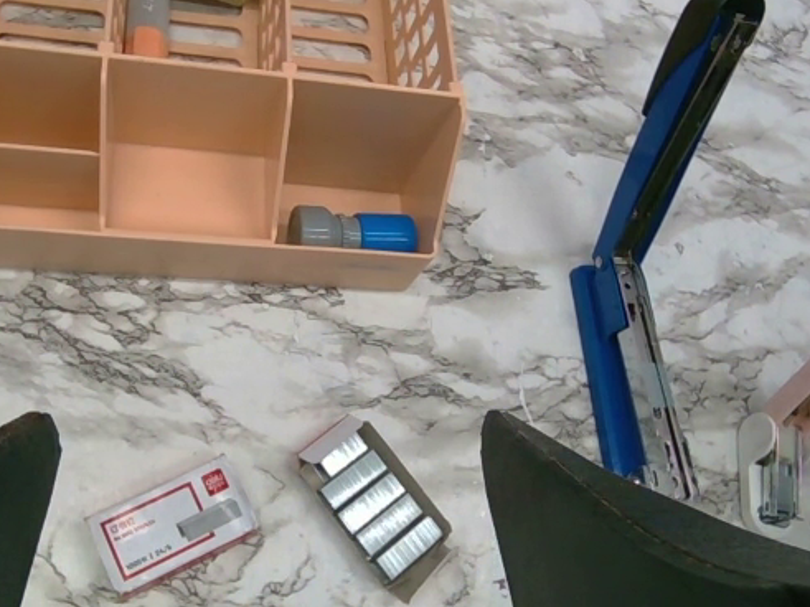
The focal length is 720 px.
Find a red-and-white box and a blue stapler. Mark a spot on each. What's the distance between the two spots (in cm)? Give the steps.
Red-and-white box: at (165, 528), depth ≈ 31.2 cm
Blue stapler: at (715, 32), depth ≈ 32.1 cm
Offset in the image plane ≈ 33.2 cm
Depth offset = 32.1 - 31.2 = 0.9 cm
Distance = sqrt(offset in the image plane^2 + depth offset^2) = sqrt(33.2^2 + 0.9^2) = 33.2 cm
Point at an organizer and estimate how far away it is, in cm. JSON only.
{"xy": [170, 149], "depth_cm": 36.5}
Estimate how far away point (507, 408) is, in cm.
38.2
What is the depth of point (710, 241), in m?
0.45
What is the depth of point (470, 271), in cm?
40.7
